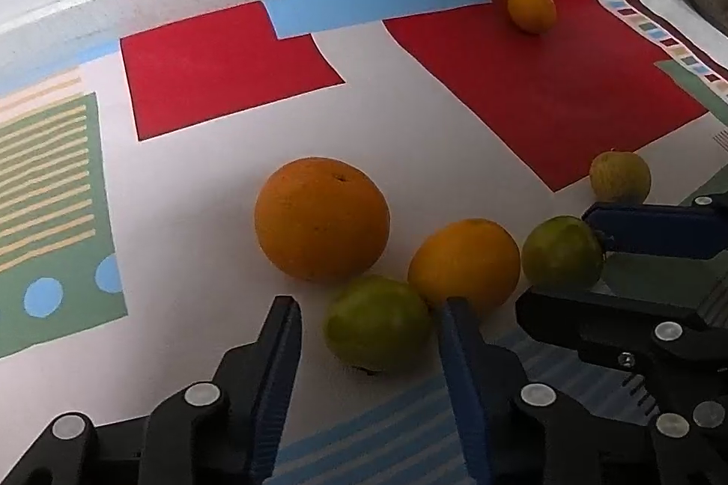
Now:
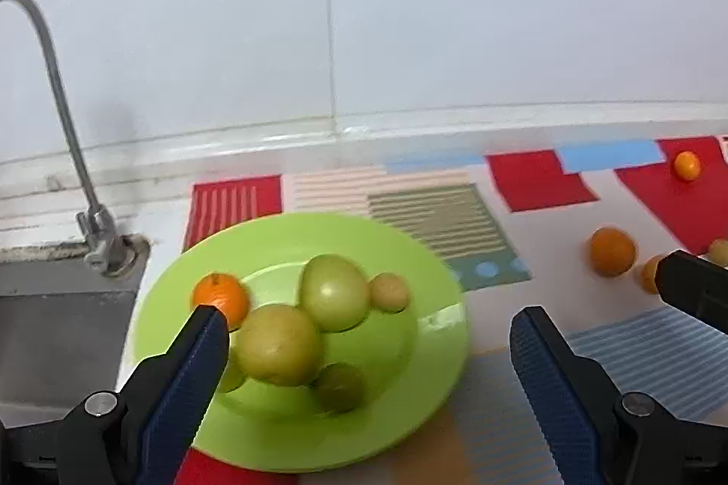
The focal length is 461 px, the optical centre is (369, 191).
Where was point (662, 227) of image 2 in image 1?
[476, 123]
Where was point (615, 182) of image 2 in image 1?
[383, 45]
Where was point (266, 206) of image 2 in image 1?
out of view
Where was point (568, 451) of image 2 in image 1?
on the gripper
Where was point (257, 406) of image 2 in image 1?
out of view
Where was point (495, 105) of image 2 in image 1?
out of view
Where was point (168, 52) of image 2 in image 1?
out of view
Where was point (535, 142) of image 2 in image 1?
out of view
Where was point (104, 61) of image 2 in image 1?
out of view
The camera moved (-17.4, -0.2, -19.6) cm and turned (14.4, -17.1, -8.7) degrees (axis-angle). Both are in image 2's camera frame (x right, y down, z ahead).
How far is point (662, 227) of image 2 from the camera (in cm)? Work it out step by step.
Match in image 1: (476, 123)
Lens distortion: too large to triangulate
Depth by eye ~ 38.4 cm
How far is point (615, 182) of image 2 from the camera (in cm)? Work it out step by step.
Match in image 1: (383, 45)
Lens distortion: too large to triangulate
Depth by eye ~ 44.9 cm
